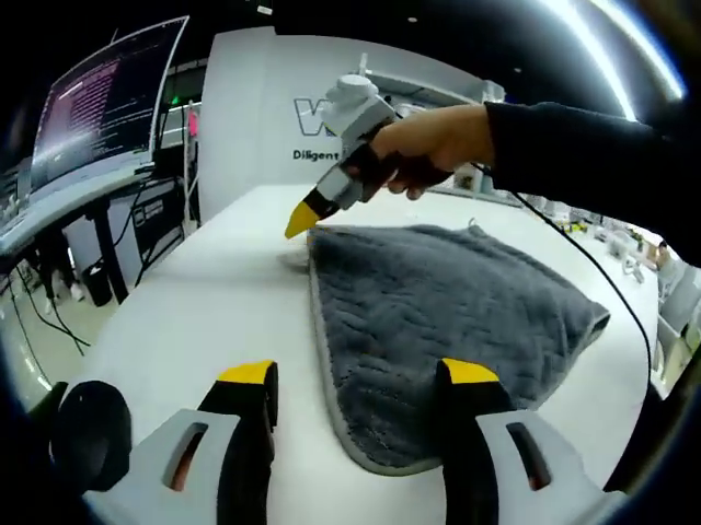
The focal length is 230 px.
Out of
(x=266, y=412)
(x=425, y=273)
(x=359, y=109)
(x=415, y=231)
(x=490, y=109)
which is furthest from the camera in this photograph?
(x=415, y=231)

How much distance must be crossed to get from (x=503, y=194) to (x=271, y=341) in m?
3.879

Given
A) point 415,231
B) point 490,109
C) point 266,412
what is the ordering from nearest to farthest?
point 266,412
point 490,109
point 415,231

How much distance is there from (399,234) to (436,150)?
0.188 metres

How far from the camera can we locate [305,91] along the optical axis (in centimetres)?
226.8

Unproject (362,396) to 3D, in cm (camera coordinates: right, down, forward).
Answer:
(0.4, 7.5, 11.3)

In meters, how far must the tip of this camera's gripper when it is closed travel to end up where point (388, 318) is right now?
0.064

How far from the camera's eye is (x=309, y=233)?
1.130 ft

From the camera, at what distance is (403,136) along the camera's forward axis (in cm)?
19.6

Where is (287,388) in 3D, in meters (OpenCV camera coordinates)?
(-0.039, 0.075, 0.118)

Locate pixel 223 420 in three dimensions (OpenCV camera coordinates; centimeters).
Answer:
(-4.4, 5.3, 5.5)

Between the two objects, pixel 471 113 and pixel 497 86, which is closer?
pixel 471 113

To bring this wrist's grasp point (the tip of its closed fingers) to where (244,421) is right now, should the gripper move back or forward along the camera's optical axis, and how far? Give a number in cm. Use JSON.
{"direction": "back", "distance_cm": 6.6}

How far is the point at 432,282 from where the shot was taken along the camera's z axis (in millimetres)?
238

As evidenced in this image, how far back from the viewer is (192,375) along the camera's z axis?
10.8 centimetres

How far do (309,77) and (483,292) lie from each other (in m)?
3.147

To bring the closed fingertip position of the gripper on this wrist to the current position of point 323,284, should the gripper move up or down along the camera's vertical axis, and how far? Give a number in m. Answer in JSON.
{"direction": "up", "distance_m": 0.029}

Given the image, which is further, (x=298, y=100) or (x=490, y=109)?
(x=298, y=100)

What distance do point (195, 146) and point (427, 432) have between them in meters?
3.115

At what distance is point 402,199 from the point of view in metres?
0.807

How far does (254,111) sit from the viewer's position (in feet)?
7.200

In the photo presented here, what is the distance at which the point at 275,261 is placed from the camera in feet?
0.885

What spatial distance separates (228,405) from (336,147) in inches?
119.56

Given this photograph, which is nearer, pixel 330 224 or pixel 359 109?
pixel 359 109

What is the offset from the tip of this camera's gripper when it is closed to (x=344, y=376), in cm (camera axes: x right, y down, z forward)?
(-0.3, 1.7, 0.1)

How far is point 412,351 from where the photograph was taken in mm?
149

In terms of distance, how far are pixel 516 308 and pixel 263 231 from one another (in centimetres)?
38.0
